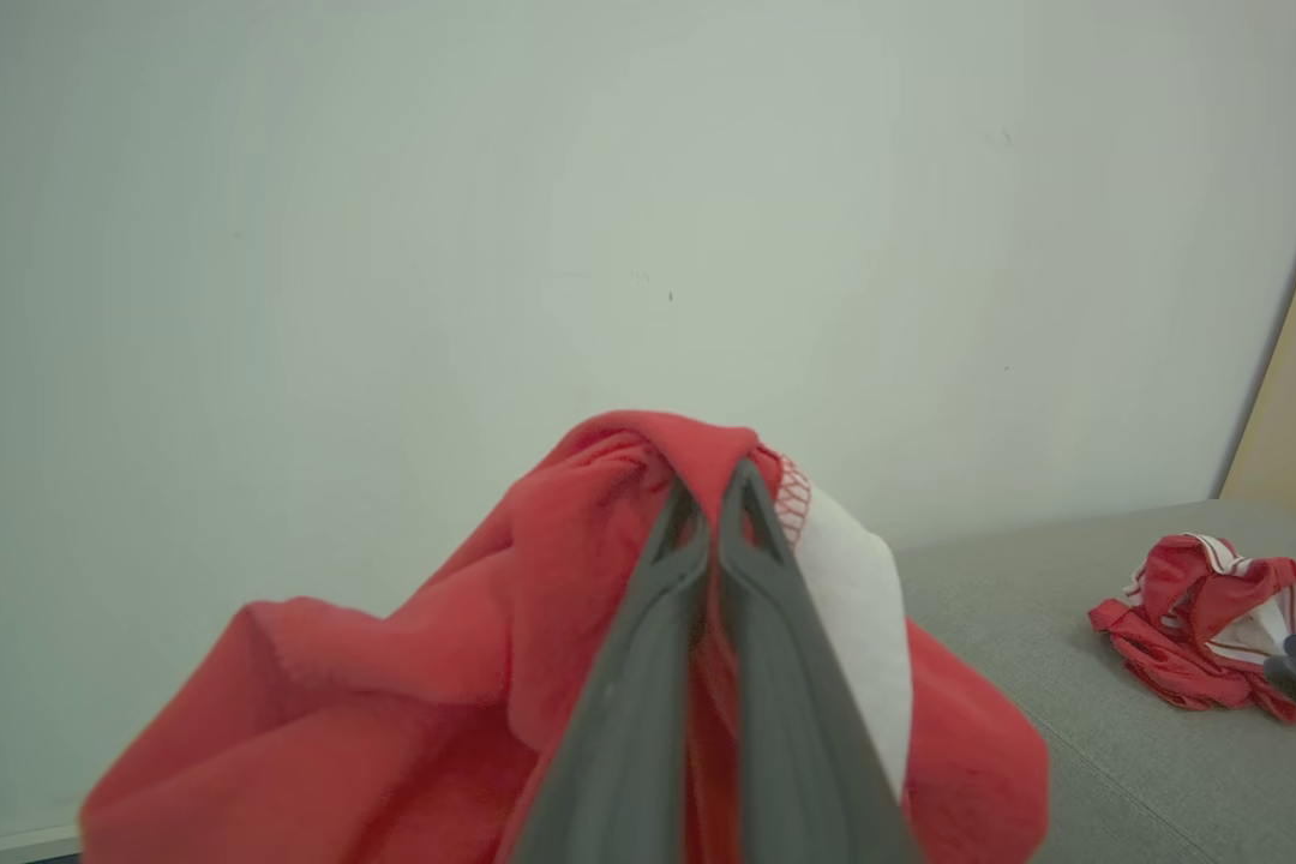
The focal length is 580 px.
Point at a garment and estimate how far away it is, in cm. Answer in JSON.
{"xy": [1211, 616], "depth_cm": 46.0}
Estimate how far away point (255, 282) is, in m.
0.456
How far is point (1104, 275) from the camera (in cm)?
87.0
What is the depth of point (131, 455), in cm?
45.5
